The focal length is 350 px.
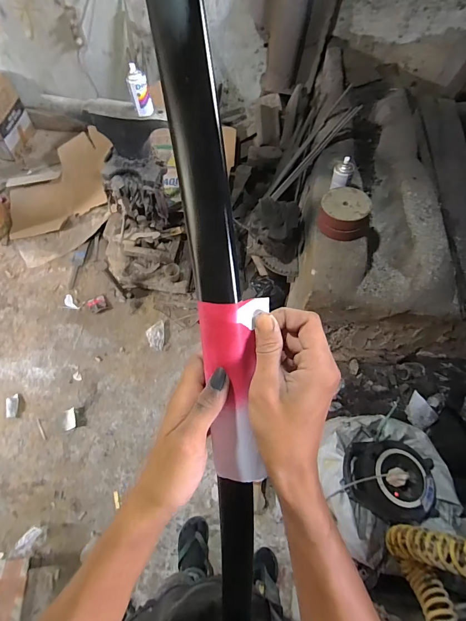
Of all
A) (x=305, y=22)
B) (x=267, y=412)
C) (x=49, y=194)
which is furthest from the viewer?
(x=49, y=194)

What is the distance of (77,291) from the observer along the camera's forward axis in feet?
6.011

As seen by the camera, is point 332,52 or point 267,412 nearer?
point 267,412

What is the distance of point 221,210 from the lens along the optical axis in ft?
0.815

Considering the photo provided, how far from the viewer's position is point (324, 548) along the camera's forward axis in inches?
10.52

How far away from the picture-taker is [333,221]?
1.115 m

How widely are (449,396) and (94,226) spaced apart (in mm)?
2033

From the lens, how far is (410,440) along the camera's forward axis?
1055 mm

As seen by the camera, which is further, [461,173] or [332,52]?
[332,52]

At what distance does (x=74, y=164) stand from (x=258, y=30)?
1.317 metres

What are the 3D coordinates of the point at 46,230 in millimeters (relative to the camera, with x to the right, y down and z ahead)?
(-1078, -462, 2025)

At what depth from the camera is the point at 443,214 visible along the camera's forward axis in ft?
4.234

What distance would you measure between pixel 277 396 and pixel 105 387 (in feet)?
4.935

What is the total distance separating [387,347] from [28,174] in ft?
7.653

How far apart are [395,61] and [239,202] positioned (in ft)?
3.643

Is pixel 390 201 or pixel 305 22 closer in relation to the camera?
pixel 390 201

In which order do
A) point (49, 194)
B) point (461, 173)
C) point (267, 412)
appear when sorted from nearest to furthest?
point (267, 412) → point (461, 173) → point (49, 194)

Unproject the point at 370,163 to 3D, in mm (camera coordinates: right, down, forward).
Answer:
(593, -634, 1507)

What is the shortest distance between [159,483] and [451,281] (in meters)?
1.221

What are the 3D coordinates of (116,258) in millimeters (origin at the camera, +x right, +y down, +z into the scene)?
(-612, -273, 1836)

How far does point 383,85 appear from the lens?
1.801 meters

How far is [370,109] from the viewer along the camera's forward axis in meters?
1.737

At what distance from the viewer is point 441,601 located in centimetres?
78.9
